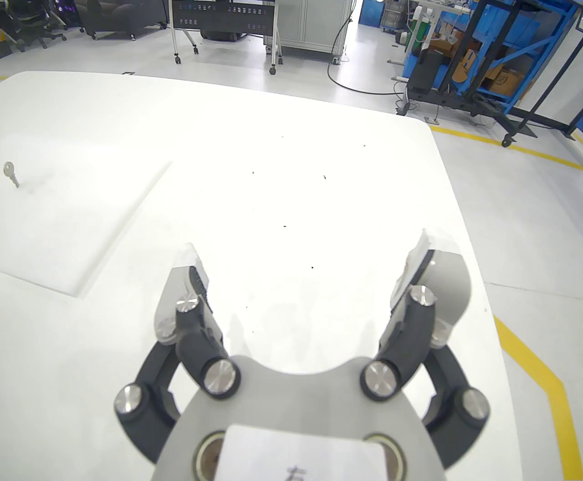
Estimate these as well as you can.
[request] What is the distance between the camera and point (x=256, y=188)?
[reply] Depth: 28 centimeters.
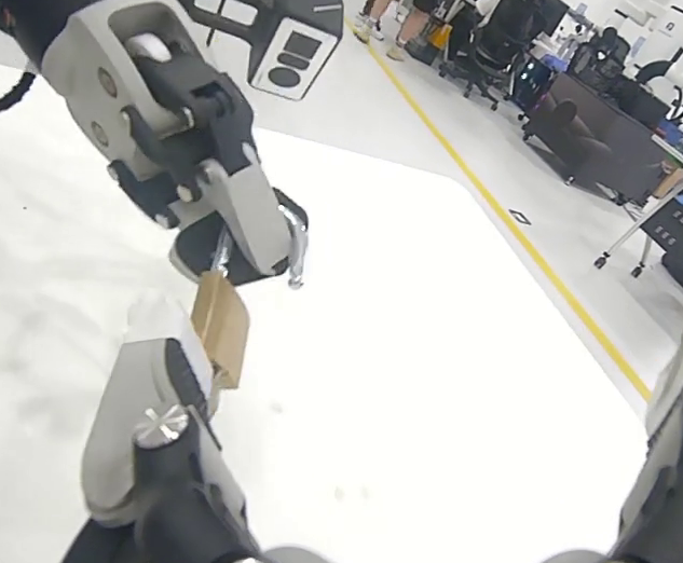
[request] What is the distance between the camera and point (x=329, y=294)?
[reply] Depth: 43 centimeters.
